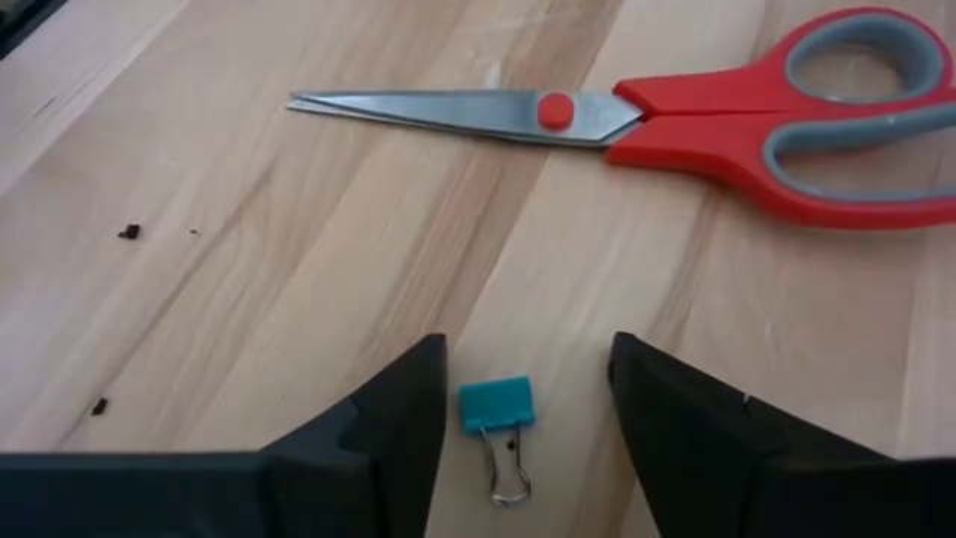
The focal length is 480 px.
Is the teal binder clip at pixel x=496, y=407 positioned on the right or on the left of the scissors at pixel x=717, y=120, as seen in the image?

Left.

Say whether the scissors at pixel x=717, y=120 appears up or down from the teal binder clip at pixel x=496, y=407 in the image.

Up.

